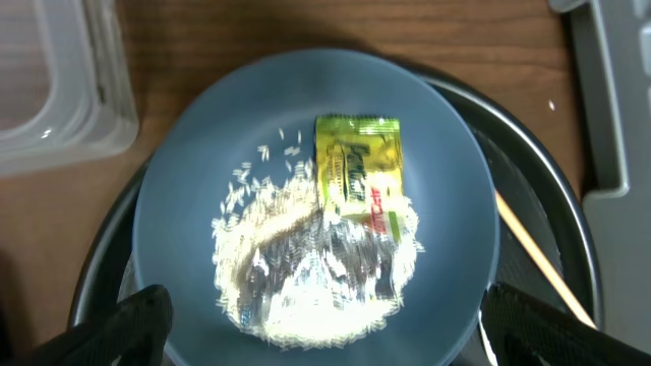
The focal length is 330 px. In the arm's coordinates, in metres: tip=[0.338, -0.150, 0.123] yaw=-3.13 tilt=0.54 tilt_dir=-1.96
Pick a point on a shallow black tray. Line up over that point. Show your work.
Shallow black tray: pixel (532, 186)
Going straight down, the gripper lands at: (283, 243)
Offset right in the image ~ 0.195 m
Offset up in the image ~ 0.040 m
Image right, in the arm's axes = (cos(yaw), sin(yaw)) = (cos(-3.13), sin(-3.13)) = (-1.000, -0.012)
Image up, in the arm's axes = (-sin(yaw), cos(yaw)) = (0.012, -1.000)
Move = offset right * image right + offset up * image up = 0.195 * (-1.000, -0.012) + 0.040 * (0.012, -1.000) = (-0.195, -0.042) m
Goal = tip + move = (0.338, -0.150) + (-0.195, -0.042) = (0.143, -0.192) m
Distance to move = sqrt((-0.195)**2 + (-0.042)**2) = 0.199 m
Lined up before the move (within 0.02 m)? 0.199 >= 0.02, so no
